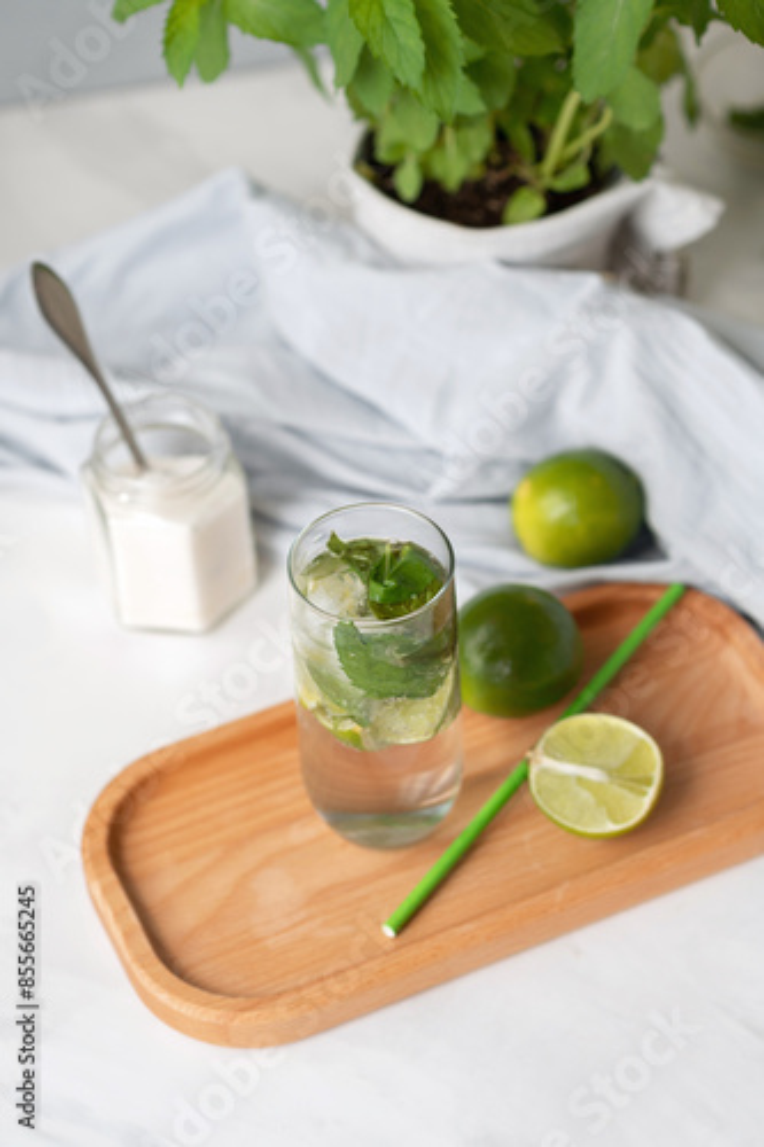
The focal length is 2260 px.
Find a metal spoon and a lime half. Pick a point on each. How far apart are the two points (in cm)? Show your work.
Metal spoon: at (79, 342), depth: about 92.4 cm
Lime half: at (595, 774), depth: about 86.0 cm
Offset in the image plane: about 26.7 cm
Depth offset = 92.4 - 86.0 = 6.4 cm
Total distance = sqrt(offset in the image plane^2 + depth offset^2) = sqrt(26.7^2 + 6.4^2) = 27.5 cm
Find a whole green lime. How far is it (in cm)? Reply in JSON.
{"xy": [517, 650], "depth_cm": 88.3}
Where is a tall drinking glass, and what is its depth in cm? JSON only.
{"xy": [377, 673], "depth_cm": 79.2}
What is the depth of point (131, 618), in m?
0.954
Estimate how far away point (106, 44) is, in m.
1.195
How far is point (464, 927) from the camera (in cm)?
82.7
